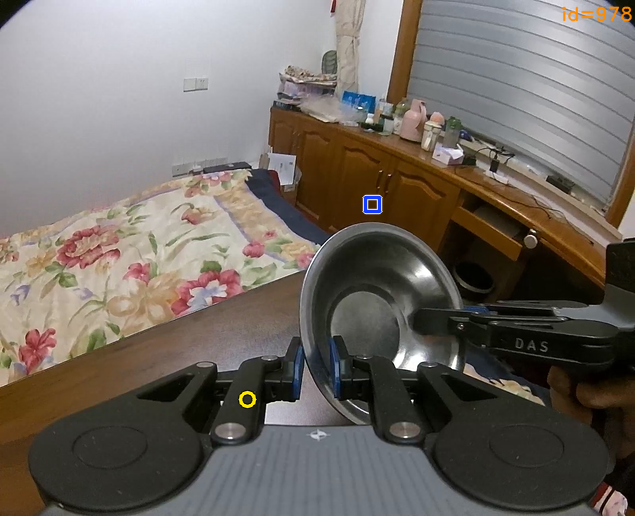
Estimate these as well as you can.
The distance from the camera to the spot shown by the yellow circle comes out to 7.5 cm.
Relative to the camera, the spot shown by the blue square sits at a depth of 145.2 cm.
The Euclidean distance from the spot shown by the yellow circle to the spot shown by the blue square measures 146.2 cm.
